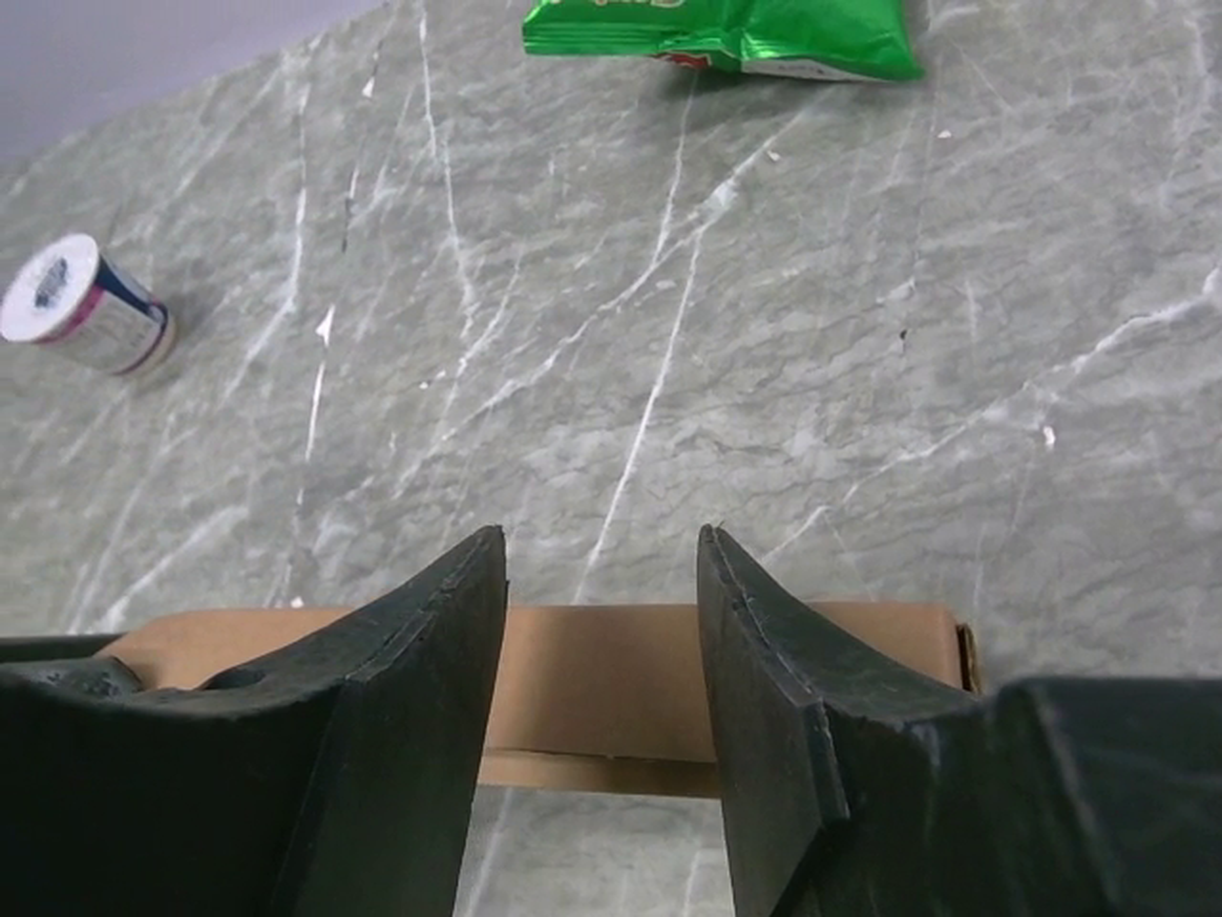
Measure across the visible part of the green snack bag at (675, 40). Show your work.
Actual span ≈ 17.2 cm
Edge pixels: (524, 40), (907, 40)
Apparent span = 907 - 524 = 383 px
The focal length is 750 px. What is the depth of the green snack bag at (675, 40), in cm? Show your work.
Distance = focal length × actual span / apparent span = 750 × 17.2 / 383 = 33.7 cm
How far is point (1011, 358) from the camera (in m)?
0.284
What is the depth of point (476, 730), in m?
0.120
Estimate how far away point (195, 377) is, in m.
0.450
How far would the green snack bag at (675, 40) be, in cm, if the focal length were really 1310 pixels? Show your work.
Distance = focal length × actual span / apparent span = 1310 × 17.2 / 383 = 58.8 cm
